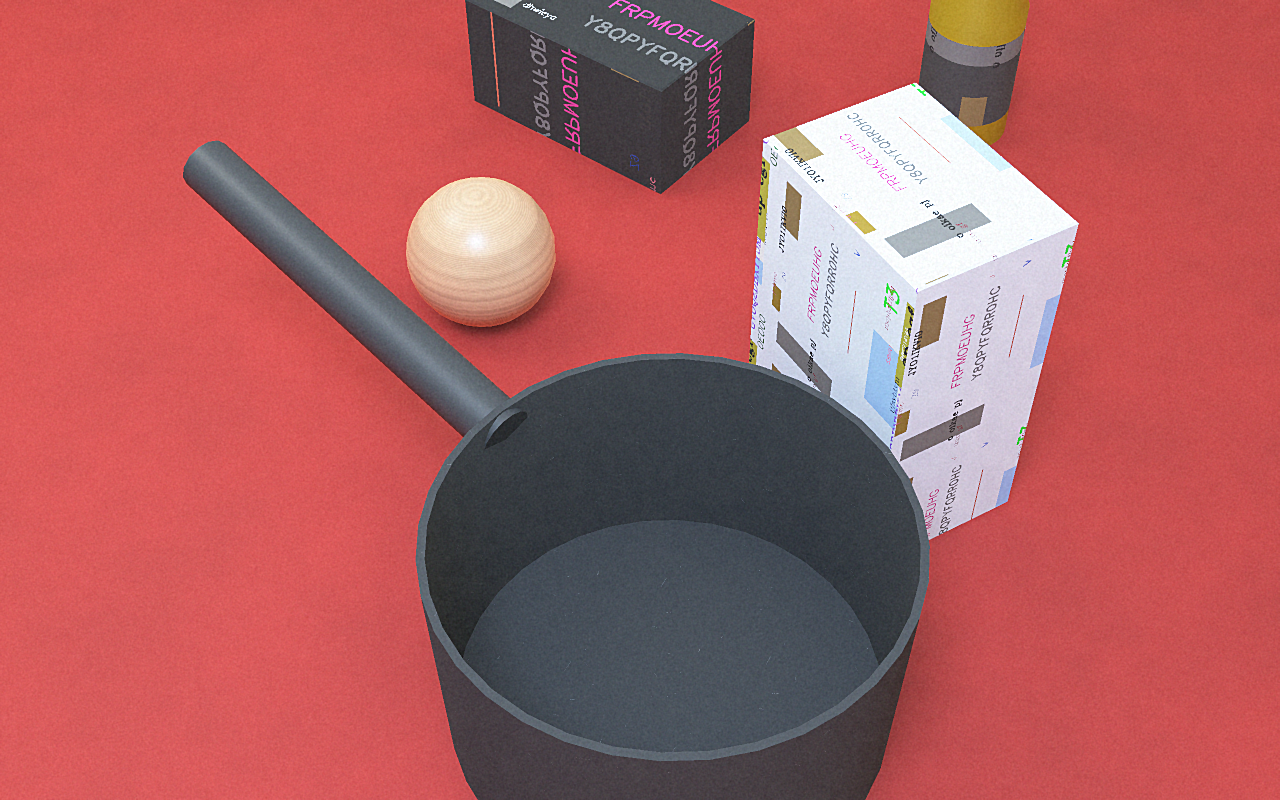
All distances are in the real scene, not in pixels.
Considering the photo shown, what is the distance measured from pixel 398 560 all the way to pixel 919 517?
0.722ft

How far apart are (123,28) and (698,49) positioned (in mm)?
342

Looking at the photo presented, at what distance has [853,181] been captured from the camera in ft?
1.876

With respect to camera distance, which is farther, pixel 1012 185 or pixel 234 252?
pixel 234 252

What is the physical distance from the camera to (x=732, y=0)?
0.920m

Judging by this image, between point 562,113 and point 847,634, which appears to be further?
point 562,113

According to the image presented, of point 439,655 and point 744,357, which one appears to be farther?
point 744,357

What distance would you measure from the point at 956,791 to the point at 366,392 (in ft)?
1.001

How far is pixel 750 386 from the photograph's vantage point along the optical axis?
59.5 centimetres

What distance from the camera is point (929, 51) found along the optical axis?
0.802 m

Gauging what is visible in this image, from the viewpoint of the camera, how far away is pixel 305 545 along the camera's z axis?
654 millimetres

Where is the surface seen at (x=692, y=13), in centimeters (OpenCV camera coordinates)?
(2.6, -19.1, 79.9)

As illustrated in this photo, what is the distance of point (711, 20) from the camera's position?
795 mm

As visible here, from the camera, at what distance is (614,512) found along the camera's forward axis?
650 mm

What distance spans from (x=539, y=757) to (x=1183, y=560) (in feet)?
0.961

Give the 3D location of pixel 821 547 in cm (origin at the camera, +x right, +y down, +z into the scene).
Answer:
(7.0, 5.7, 62.8)

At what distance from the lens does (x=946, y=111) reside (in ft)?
1.965

